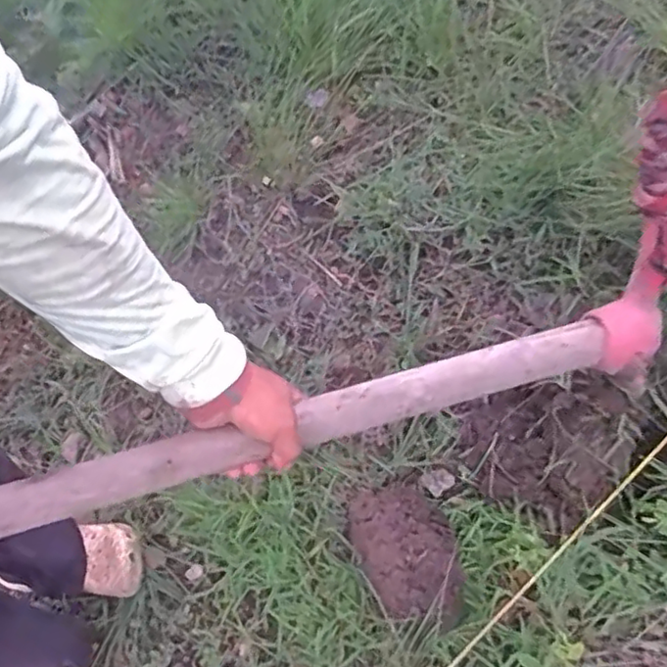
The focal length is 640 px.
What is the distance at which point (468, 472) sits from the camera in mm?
806

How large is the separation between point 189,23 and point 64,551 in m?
1.042

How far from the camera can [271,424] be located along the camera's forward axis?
547 millimetres

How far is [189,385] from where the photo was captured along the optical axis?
1.647 ft

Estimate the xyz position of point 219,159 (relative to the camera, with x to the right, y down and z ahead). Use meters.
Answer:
(-0.218, -0.331, 1.232)

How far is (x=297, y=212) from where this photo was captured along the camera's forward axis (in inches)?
43.87

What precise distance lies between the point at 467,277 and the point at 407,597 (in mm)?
451

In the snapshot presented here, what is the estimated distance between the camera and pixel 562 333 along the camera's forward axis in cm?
67.8

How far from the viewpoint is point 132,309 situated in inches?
17.50

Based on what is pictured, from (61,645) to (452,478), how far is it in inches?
22.79

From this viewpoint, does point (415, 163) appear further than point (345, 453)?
Yes

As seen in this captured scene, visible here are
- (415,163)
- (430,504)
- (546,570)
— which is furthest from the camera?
(415,163)

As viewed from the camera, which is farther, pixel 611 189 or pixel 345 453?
pixel 345 453

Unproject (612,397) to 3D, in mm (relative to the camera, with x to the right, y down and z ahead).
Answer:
(305, 71, 734)

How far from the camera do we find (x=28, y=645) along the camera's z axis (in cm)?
78.2

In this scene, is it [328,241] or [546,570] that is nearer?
[546,570]

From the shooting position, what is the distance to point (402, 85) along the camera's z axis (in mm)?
1101

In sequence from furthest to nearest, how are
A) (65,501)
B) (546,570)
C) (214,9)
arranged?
(214,9) > (546,570) > (65,501)

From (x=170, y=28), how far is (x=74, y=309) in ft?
3.626

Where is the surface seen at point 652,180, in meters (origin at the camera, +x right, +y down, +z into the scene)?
(0.283, -0.135, 0.610)

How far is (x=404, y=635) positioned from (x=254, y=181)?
2.645 ft

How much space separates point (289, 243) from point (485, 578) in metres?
0.613

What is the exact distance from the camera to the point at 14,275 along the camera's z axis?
0.392 metres
